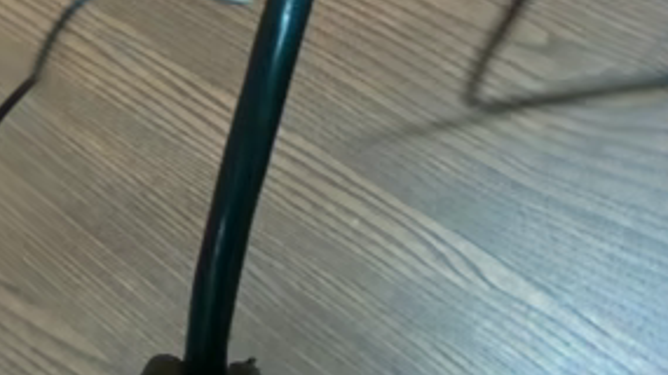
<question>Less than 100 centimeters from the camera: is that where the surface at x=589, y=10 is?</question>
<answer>Yes.</answer>
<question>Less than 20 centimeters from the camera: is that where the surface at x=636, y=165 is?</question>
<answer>No.</answer>
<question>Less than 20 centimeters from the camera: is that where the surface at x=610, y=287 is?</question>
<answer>No.</answer>
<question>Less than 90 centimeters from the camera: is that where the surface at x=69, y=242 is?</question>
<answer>Yes.</answer>
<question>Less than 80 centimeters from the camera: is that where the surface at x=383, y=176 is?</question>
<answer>Yes.</answer>
